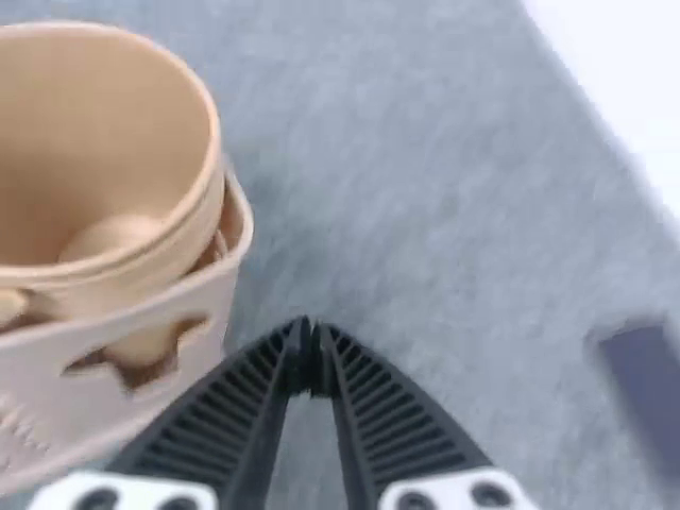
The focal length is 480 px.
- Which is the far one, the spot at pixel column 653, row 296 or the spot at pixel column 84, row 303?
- the spot at pixel column 653, row 296
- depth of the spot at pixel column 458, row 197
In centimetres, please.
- 40.2 cm
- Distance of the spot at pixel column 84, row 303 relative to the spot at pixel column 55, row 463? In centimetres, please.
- 14.7 cm
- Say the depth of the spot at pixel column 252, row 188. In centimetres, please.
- 35.8 cm
